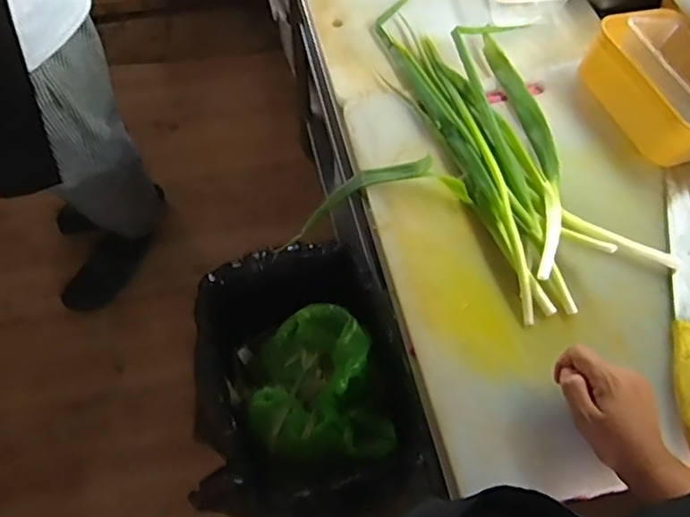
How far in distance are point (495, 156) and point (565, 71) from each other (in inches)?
7.64

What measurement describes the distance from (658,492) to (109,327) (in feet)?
4.46

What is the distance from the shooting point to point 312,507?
86.5 centimetres

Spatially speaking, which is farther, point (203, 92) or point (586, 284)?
point (203, 92)

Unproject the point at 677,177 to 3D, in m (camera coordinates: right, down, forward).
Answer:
(0.401, -0.098, 0.739)

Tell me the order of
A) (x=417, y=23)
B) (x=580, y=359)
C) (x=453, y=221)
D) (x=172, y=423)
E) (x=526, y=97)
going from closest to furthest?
(x=580, y=359)
(x=453, y=221)
(x=526, y=97)
(x=417, y=23)
(x=172, y=423)

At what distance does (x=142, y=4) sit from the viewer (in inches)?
88.40

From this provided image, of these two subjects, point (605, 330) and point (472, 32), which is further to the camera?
point (472, 32)

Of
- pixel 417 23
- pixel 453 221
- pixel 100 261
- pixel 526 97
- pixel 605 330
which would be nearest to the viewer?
pixel 605 330

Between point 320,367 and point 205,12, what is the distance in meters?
1.77

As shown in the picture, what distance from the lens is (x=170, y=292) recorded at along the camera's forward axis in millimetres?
1612

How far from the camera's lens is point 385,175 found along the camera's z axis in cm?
71.7

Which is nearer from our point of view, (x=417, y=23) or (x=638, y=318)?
(x=638, y=318)

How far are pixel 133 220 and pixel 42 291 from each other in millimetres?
326

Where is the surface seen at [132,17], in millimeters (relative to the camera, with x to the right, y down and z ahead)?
(-799, -909, 2258)

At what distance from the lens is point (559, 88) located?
79.6cm

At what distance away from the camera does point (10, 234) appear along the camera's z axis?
5.092ft

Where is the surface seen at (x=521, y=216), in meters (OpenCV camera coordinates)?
(0.198, -0.048, 0.684)

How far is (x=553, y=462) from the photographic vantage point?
56.2 centimetres

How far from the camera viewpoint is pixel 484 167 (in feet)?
2.31

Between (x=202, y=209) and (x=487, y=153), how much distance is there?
114.5cm

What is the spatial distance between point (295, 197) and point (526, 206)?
1120 mm

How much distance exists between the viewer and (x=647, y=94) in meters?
0.69
